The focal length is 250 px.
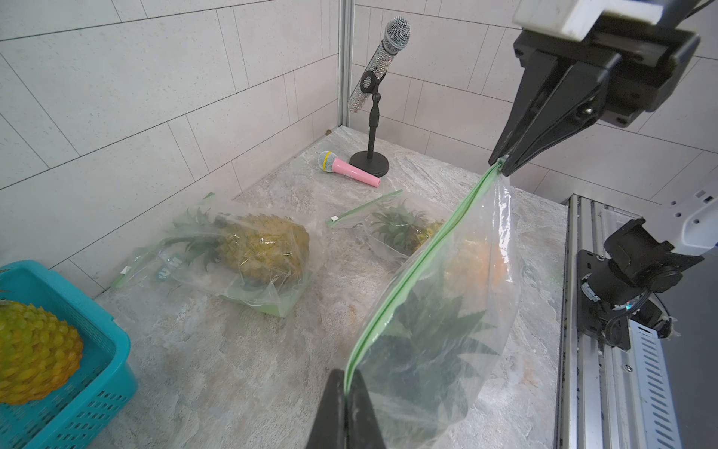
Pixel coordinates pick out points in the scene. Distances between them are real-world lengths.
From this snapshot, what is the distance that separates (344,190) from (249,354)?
0.404m

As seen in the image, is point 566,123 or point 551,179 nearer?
point 566,123

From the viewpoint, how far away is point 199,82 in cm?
45.9

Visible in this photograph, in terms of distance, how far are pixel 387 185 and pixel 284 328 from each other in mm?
419

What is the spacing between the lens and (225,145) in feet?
1.816

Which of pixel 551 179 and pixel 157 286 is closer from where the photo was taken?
pixel 157 286

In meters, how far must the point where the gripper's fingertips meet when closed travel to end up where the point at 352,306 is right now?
0.345

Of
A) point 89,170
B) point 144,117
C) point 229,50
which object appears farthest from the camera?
point 229,50

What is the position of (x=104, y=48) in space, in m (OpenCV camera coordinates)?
(-0.335, -0.241, 0.343)

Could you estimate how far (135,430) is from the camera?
1.023ft

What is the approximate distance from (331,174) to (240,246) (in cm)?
35.6

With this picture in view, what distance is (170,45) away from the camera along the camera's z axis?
40.1 centimetres

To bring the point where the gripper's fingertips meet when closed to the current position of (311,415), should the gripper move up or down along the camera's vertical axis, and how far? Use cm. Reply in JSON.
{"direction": "down", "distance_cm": 17.2}

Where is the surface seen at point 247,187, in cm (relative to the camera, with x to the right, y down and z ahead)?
(-26.4, -11.6, 65.3)

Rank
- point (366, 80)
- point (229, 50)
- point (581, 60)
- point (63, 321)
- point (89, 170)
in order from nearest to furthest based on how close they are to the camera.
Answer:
point (581, 60) → point (63, 321) → point (89, 170) → point (229, 50) → point (366, 80)

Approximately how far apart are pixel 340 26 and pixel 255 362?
803mm

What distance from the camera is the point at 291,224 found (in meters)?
0.405

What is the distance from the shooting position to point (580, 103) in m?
0.180

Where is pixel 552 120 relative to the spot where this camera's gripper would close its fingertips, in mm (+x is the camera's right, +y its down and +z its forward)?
(155, -132, 95)

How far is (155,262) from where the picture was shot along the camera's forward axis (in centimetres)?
46.3

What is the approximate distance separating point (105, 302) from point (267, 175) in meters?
0.407

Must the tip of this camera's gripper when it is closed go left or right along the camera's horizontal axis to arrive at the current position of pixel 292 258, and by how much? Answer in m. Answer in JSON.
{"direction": "left", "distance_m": 0.087}

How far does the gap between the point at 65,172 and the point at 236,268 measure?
0.878 feet

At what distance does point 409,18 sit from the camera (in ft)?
2.104

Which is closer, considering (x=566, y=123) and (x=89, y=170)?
(x=566, y=123)

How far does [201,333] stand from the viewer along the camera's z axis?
1.279 feet

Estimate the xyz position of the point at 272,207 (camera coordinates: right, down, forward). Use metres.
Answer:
(-0.179, -0.060, 0.583)
